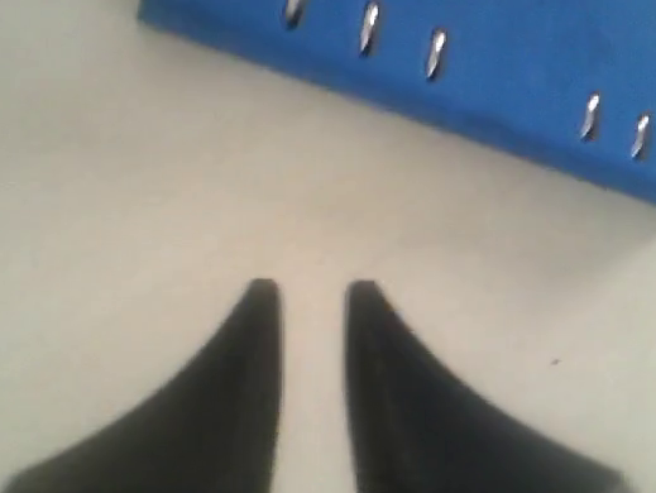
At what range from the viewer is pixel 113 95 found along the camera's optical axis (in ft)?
0.498

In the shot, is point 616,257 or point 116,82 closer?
point 116,82

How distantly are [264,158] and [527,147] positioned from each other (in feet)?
0.246

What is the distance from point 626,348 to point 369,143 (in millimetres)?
116

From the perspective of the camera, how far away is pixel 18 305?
15.0 centimetres

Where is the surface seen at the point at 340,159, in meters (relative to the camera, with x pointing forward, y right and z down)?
(0.174, 0.004, -0.024)

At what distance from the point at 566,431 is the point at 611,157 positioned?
0.297 feet

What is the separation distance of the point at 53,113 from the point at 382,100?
0.270ft

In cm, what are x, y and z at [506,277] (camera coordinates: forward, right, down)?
(19.7, 5.6, 1.0)

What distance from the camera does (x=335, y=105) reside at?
17.2cm

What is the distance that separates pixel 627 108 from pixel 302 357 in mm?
119

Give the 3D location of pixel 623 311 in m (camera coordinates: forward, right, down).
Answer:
(0.214, 0.099, 0.022)

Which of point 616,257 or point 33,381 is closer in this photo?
point 33,381

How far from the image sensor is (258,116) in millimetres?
165

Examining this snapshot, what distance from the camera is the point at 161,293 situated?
6.33 inches

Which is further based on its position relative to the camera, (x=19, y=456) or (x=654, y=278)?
(x=654, y=278)

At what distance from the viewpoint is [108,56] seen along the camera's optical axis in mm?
151

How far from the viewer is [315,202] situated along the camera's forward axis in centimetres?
17.3

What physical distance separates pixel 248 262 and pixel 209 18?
2.50 inches

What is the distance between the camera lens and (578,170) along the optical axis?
0.187 meters

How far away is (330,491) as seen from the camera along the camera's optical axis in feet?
0.602
